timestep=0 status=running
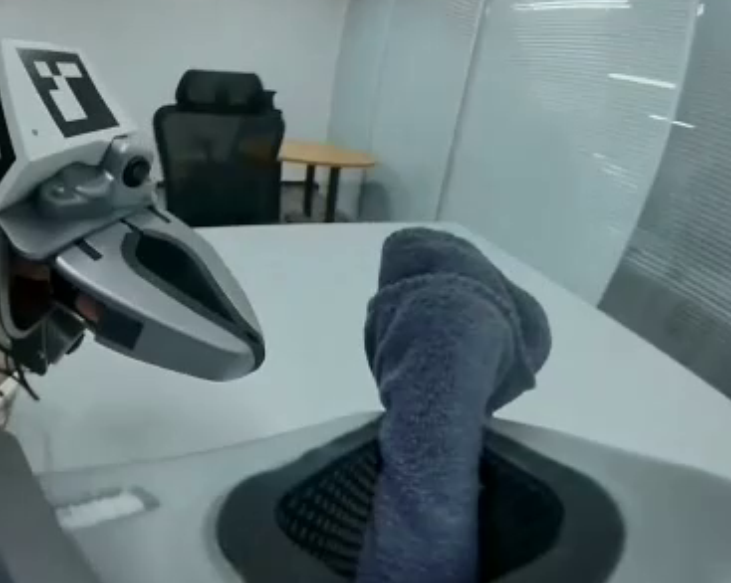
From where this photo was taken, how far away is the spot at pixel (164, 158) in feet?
3.3
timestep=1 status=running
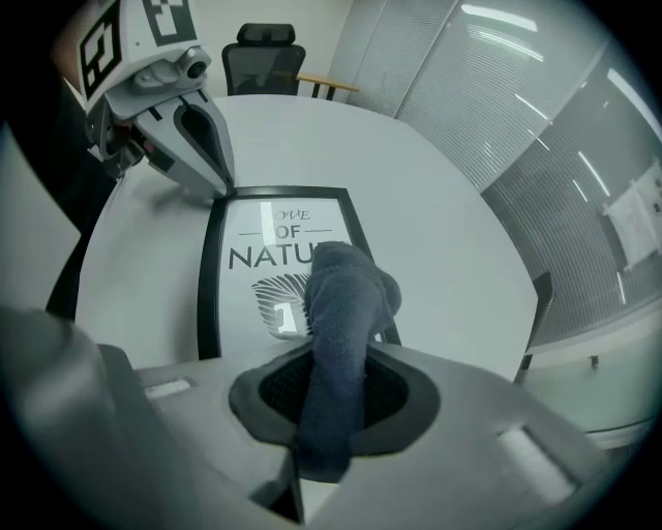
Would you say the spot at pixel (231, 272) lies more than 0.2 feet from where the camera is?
yes
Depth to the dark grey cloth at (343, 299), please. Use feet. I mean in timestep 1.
0.3
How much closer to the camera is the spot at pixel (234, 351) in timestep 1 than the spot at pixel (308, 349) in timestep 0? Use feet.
1.0
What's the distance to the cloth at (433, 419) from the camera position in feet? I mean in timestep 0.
0.3
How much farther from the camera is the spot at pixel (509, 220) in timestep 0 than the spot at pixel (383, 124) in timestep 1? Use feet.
3.0
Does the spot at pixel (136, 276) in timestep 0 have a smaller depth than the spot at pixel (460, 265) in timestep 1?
yes
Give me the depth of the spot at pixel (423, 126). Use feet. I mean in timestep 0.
6.1
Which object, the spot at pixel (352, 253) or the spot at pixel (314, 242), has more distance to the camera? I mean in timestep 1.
spot at pixel (314, 242)
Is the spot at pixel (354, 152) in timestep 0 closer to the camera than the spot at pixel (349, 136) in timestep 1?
no
